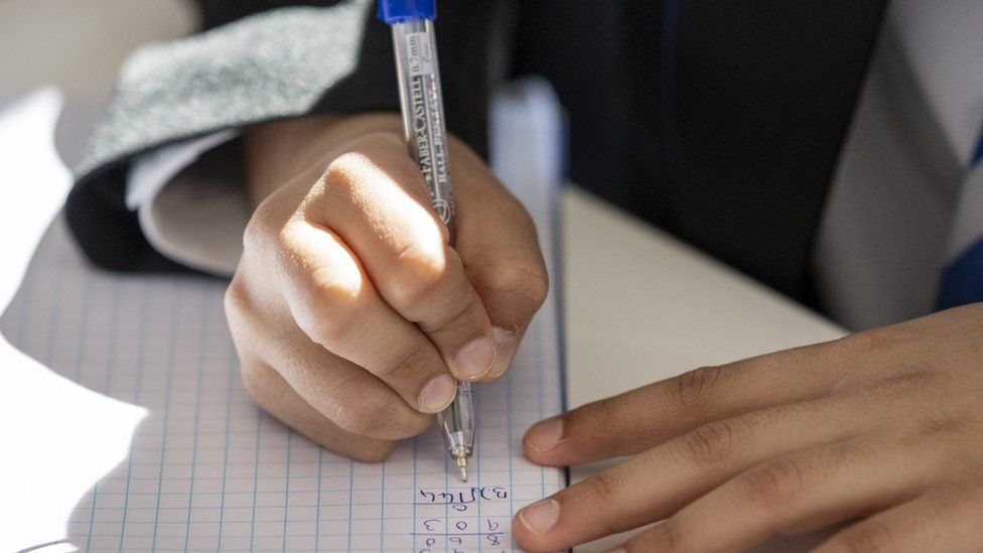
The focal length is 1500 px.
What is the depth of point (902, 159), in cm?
38.0
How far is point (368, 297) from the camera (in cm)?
29.8
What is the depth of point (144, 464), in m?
0.33
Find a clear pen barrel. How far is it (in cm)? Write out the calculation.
Pixel: (423, 110)
Edge pixels: (409, 19), (451, 235)
Size in the image = √((451 − 409)² + (235 − 19)²) = 220 px
Actual size ≈ 4.8 cm
Depth = focal length × actual size / size in the image = 1500 × 4.8 / 220 = 32.7 cm
